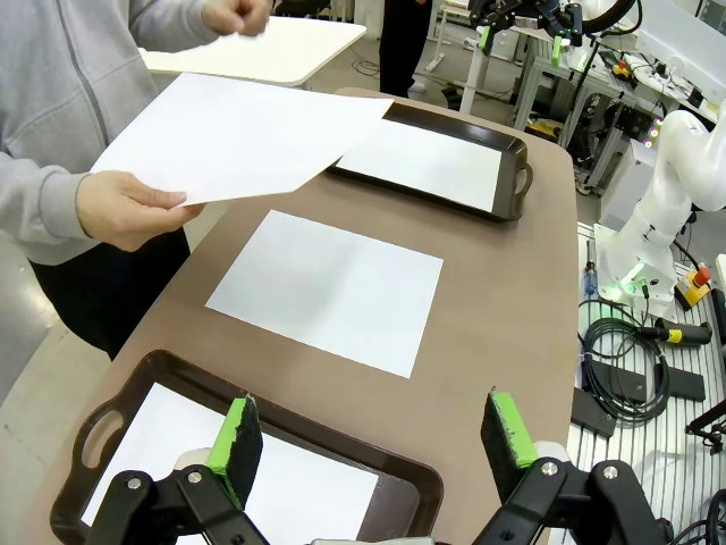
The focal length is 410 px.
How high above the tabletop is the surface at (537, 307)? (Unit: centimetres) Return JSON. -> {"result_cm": 0.0}
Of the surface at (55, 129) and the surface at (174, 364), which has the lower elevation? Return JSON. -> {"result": "surface at (174, 364)"}
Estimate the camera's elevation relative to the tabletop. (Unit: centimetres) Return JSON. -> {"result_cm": 47.2}
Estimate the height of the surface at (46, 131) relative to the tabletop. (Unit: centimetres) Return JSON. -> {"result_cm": 24.0}
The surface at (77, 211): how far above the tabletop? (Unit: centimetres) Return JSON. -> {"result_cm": 22.9}
